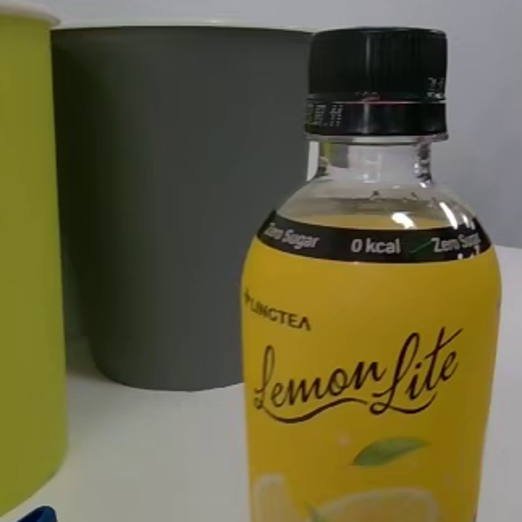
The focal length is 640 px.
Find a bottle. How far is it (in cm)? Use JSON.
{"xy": [370, 327], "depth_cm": 13.1}
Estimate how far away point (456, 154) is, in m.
1.02
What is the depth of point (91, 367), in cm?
48.0
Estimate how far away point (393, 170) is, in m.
0.14
